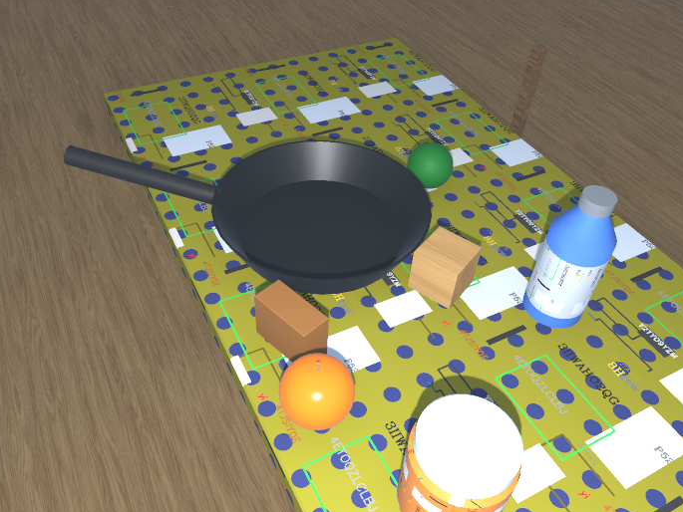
what is distance of the pan at [302, 210] to the camera
Measure in millimeters.
Answer: about 730 mm
Using depth, how far is the cube at [444, 267] from the jar at [459, 470] (millimeters)?
Answer: about 241 mm
Camera-to-surface at [537, 235] range (millimeters)?
Answer: about 725 mm
The surface at [452, 380] is less than 400 mm from camera, true?
Answer: no
Estimate the distance between the camera and the surface at [301, 309]. Measure in millimeters.
Answer: about 555 mm
does the jar at [459, 470] sit further than 970 mm away from the lens
Answer: no
Tell me the distance from the viewpoint to the bottle at [572, 260]. Measure in millimeters.
Answer: about 562 mm
Give me the depth of the surface at [307, 323]. Measure in millimeters.
Answer: about 544 mm
